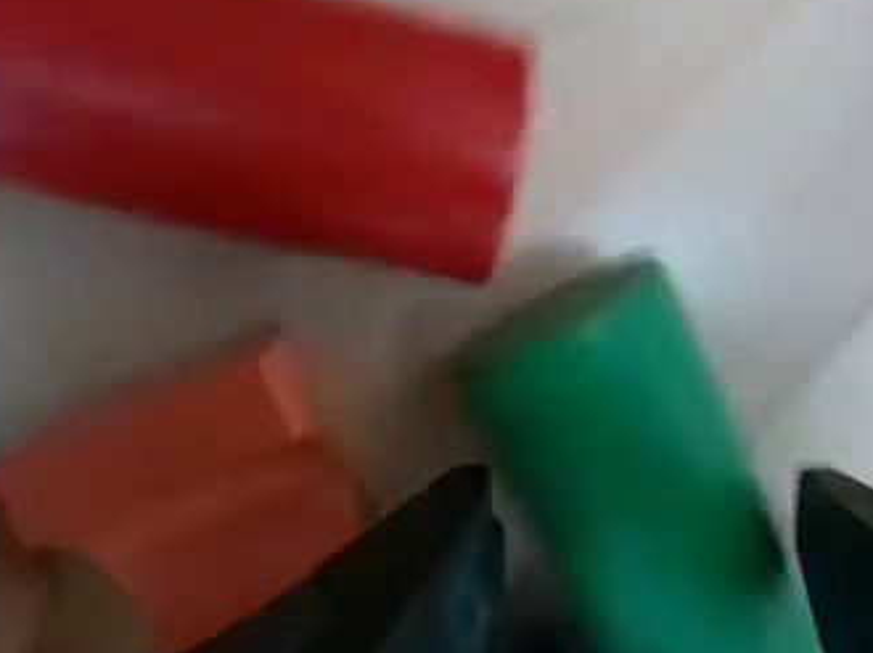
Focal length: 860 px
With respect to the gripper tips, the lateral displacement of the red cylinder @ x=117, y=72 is 54 mm left.
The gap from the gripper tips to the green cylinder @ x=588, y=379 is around 21 mm.
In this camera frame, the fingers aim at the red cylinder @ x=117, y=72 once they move up.
